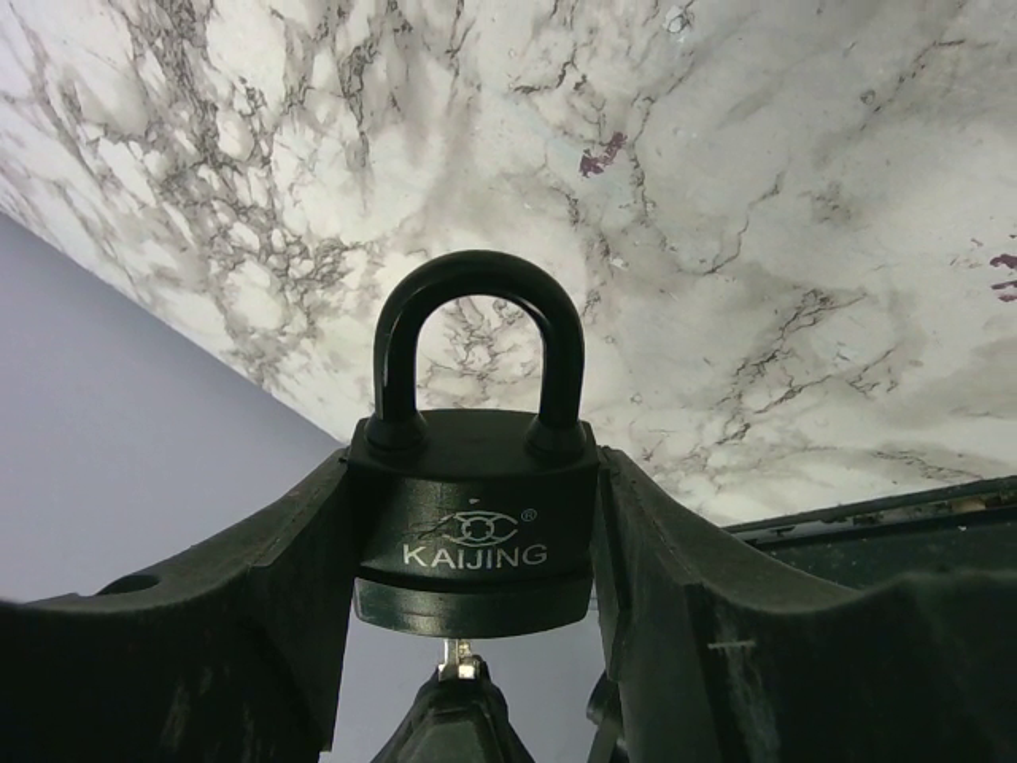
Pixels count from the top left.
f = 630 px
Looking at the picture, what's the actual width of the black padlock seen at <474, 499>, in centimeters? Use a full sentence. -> The width of the black padlock seen at <474, 499> is 5.4 centimeters.
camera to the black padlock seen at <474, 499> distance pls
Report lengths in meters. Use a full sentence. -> From where the picture was taken, the black padlock seen at <474, 499> is about 0.127 meters away.
